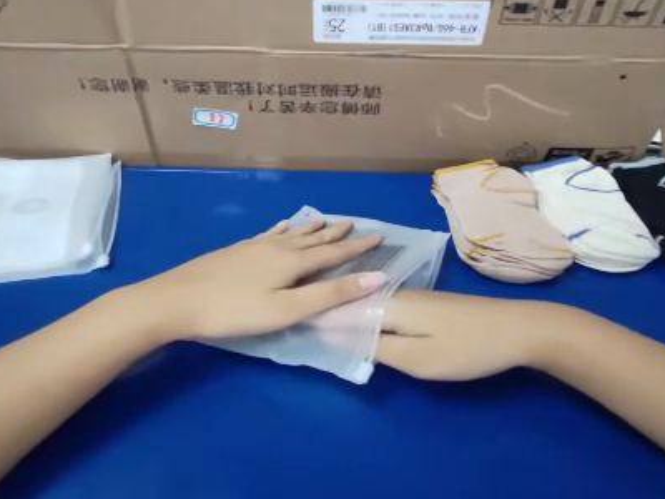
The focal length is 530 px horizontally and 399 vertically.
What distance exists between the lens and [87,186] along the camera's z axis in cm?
50.4

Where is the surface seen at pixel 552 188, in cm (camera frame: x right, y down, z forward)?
(21.2, -8.0, 51.0)

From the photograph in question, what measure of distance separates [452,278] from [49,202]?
0.36m

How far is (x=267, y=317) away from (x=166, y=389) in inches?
3.81

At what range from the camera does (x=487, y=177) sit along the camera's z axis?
0.51 meters

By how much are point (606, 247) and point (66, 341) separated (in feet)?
1.26

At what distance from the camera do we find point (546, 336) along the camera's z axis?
0.979 ft

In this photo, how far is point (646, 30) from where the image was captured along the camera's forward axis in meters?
0.41

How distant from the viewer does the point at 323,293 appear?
12.94 inches

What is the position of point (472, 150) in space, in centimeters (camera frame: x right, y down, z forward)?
(14.6, -13.8, 54.1)

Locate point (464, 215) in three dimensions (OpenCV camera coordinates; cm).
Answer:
(11.3, -4.1, 45.9)

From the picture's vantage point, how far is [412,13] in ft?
1.31

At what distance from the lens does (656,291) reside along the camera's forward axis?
0.46 m

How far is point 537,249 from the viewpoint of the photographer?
1.394ft

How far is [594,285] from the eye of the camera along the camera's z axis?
456mm

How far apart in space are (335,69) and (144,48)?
0.577 ft
